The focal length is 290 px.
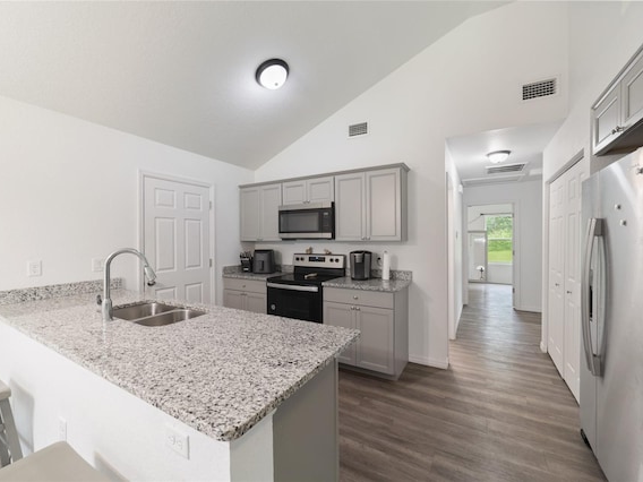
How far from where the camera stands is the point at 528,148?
3.46 meters

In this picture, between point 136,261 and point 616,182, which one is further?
point 136,261

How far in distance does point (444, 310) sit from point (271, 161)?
9.82ft

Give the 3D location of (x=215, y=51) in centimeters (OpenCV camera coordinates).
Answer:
(-87, -156, 234)

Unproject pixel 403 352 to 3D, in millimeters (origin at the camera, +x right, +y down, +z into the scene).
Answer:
(868, 1181, 3048)

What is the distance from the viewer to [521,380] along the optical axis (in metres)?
2.76

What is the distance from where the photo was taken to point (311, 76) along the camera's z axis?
9.70 ft

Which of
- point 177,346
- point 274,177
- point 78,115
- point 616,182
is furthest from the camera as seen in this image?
point 274,177

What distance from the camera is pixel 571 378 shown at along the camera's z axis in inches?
100

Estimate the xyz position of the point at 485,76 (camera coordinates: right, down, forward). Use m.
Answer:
(1.65, -1.66, 2.91)

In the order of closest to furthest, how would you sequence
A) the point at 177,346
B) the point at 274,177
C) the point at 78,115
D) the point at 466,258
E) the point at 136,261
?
the point at 177,346, the point at 78,115, the point at 136,261, the point at 274,177, the point at 466,258

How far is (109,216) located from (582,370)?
3.98m

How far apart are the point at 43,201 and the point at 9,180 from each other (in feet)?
0.78

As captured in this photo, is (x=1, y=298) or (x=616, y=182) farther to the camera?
(x=1, y=298)

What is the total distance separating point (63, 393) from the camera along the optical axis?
1359 millimetres

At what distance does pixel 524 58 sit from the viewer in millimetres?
2770

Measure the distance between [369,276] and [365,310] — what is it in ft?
1.82

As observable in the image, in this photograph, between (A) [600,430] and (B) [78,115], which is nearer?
(A) [600,430]

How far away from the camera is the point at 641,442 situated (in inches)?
50.9

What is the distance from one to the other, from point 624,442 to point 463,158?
11.0ft

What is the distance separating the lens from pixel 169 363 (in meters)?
1.05

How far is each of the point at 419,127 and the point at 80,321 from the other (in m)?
3.38

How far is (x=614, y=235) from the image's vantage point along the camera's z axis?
1490 millimetres
